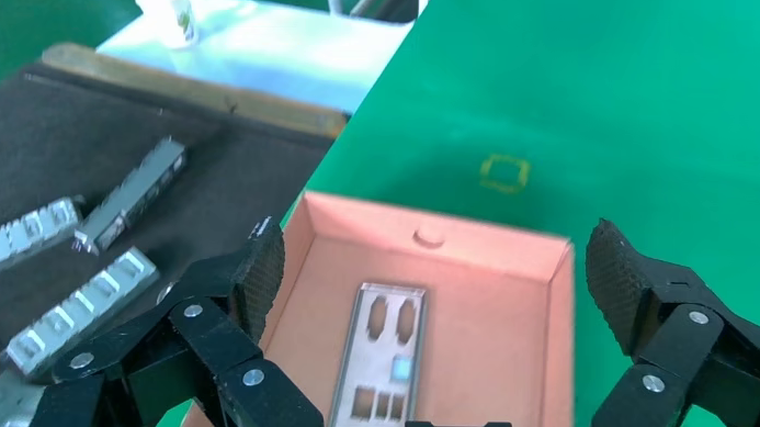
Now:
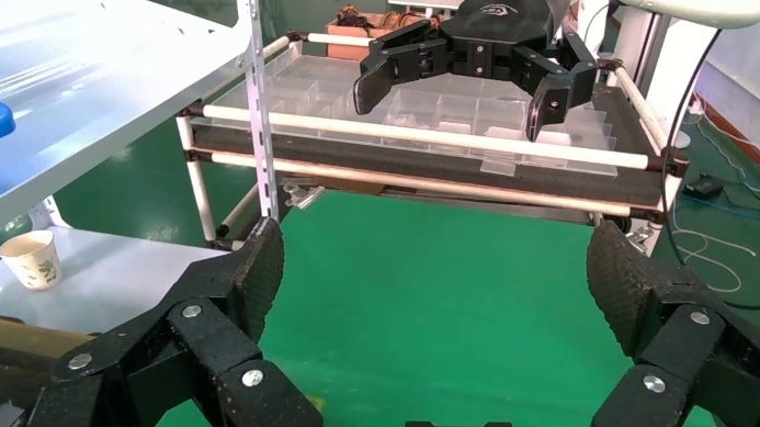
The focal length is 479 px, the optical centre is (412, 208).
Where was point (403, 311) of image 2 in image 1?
[619, 77]
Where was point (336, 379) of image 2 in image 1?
[540, 144]
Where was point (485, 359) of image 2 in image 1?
[742, 141]
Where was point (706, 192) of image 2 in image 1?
out of view
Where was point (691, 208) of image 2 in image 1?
out of view
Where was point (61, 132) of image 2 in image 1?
out of view
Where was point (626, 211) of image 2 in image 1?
out of view
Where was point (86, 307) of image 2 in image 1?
[227, 69]
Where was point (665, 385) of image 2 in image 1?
on the gripper
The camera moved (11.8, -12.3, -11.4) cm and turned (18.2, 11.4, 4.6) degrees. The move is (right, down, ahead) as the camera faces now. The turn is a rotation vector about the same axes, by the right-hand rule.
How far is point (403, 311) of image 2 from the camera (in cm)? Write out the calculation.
Match in image 1: (619, 77)
Lens distortion: small
Corrected for the turn = (619, 77) rotated by (-18.2, -11.4, -4.6) degrees = (504, 225)
Disparity in x = 504 - 403 = 101 px
Pixels from centre = 504 - 412 = 92 px
Depth = (focal length * move right - pixels from centre * move ahead) / disparity = (479 * 11.8 - 92 * (-11.4)) / 101 = (5652.2 - (-1048.8)) / 101 = 6701 / 101 = 66.3 cm
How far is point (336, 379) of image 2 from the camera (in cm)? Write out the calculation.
Match in image 1: (540, 144)
Lens distortion: small
Corrected for the turn = (540, 144) rotated by (-18.2, -11.4, -4.6) degrees = (442, 291)
Disparity in x = 442 - 336 = 106 px
Pixels from centre = 442 - 412 = 30 px
Depth = (focal length * move right - pixels from centre * move ahead) / disparity = (479 * 11.8 - 30 * (-11.4)) / 106 = (5652.2 - (-342)) / 106 = 5994.2 / 106 = 56.5 cm
